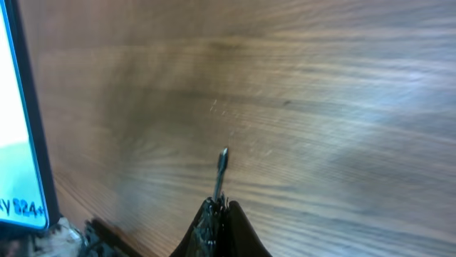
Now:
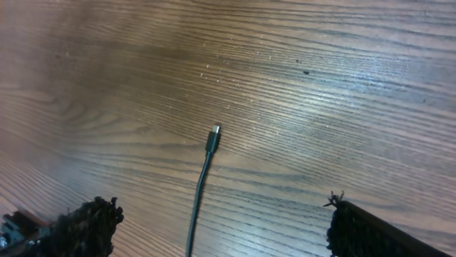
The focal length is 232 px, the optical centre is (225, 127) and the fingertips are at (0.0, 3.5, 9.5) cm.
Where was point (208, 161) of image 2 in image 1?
[220, 177]
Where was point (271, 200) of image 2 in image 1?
[270, 208]
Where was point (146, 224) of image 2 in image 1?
[180, 227]
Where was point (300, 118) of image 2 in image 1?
[285, 139]
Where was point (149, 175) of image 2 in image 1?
[180, 189]
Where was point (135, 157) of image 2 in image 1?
[169, 175]
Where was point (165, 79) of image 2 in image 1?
[186, 113]
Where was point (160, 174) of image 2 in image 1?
[188, 188]
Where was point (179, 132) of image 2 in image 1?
[199, 154]
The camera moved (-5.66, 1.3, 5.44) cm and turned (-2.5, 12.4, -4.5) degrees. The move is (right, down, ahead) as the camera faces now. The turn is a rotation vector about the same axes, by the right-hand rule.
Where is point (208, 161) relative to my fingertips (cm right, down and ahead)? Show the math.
Match in image 1: (220, 177)
Lens distortion: small
Corrected for the turn = (220, 177) rotated by (2.5, -12.4, 4.5) degrees = (165, 165)
Disparity in x = 165 - 208 = -43 px
Pixels from centre = 165 - 225 = -60 px
Depth = (focal length * move right - pixels from centre * move ahead) / disparity = (232 * (-5.66) - (-60) * 5.44) / (-43) = (-1313.12 - (-326.4)) / (-43) = -986.72 / (-43) = 22.9 cm
Right of the camera = (x - centre x) * depth / focal length = (208 - 225) * 22.9 / 232 = -1.7 cm
Down from the camera = (y - centre y) * depth / focal length = (161 - 127) * 22.9 / 232 = 3.4 cm
Offset = (right, down, depth) - fingertips = (-1.7, 3.4, 22.9) - (0.0, 3.5, 9.5) = (-1.7, -0.1, 13.4) cm
Between the fingers? no
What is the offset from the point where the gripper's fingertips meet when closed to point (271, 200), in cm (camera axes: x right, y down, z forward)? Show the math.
Match in image 1: (270, 208)
Lens distortion: small
Corrected for the turn = (270, 208) rotated by (2.5, -12.4, 4.5) degrees = (213, 197)
Disparity in x = 213 - 271 = -58 px
Pixels from centre = 213 - 225 = -12 px
Depth = (focal length * move right - pixels from centre * move ahead) / disparity = (232 * (-5.66) - (-12) * 5.44) / (-58) = (-1313.12 - (-65.28)) / (-58) = -1247.84 / (-58) = 21.5 cm
Right of the camera = (x - centre x) * depth / focal length = (271 - 225) * 21.5 / 232 = 4.3 cm
Down from the camera = (y - centre y) * depth / focal length = (200 - 127) * 21.5 / 232 = 6.8 cm
Offset = (right, down, depth) - fingertips = (4.3, 6.8, 21.5) - (0.0, 3.5, 9.5) = (4.3, 3.3, 12.0) cm
Between the fingers? no
